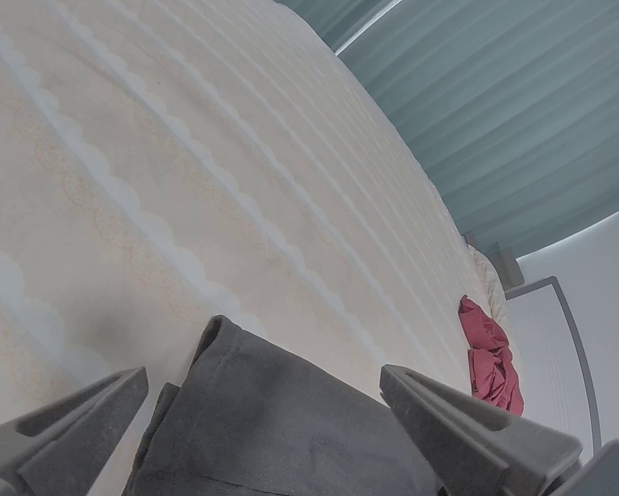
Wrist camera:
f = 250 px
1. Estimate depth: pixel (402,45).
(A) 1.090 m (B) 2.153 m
A
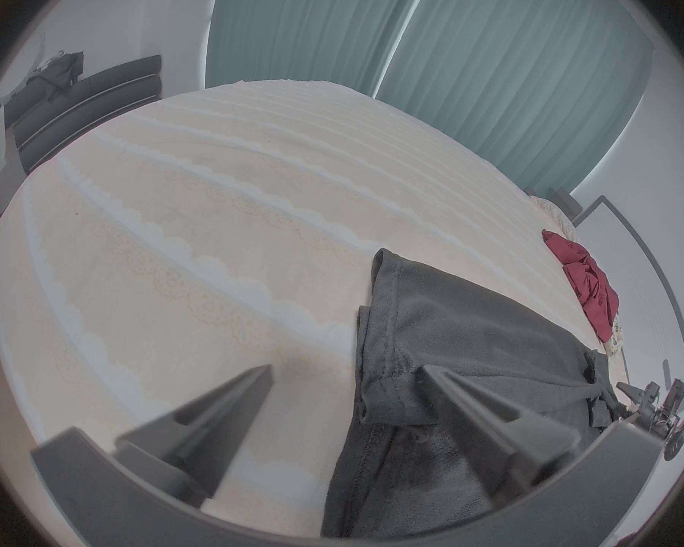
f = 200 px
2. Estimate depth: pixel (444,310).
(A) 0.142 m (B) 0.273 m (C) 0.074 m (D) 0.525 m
A
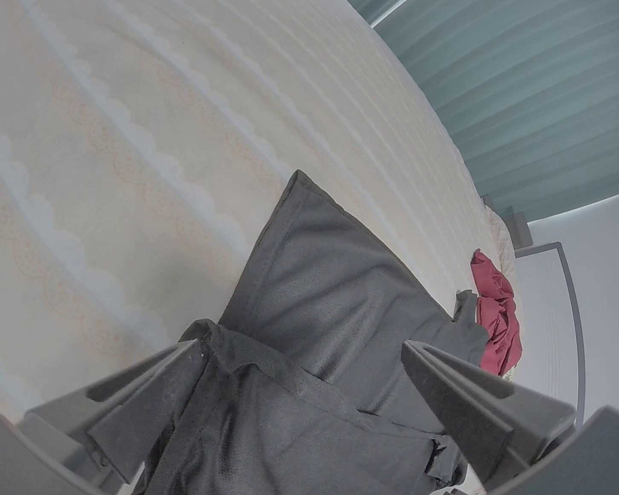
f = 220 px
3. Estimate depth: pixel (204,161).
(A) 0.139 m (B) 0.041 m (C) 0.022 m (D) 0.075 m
A
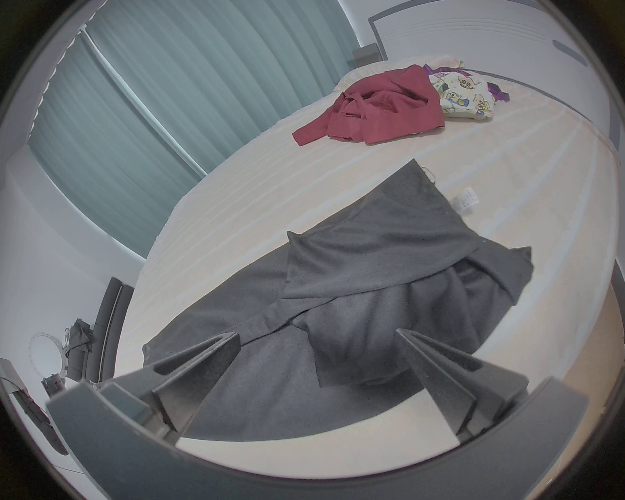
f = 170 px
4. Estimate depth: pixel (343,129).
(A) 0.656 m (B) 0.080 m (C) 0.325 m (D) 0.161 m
C
